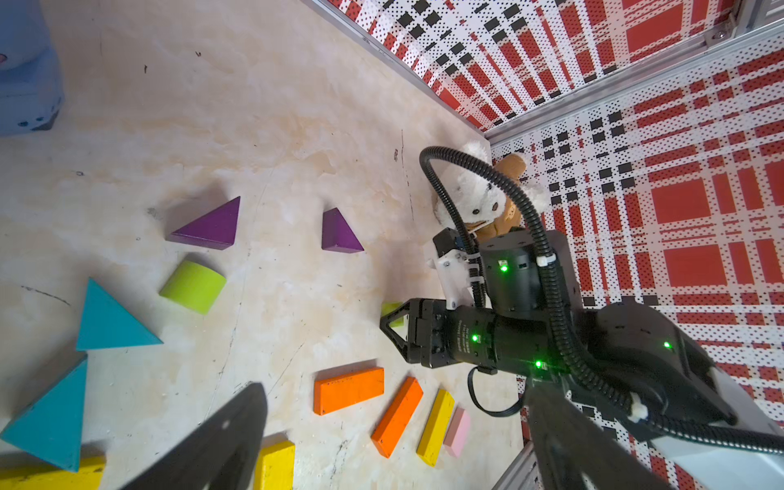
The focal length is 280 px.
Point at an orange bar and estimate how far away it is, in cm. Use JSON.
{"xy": [339, 392], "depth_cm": 29.7}
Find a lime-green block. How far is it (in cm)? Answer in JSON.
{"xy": [194, 284], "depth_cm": 21.7}
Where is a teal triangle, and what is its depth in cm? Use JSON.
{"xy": [110, 329], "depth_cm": 17.1}
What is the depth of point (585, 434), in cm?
6.8
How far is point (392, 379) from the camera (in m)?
0.374
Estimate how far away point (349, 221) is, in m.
0.357
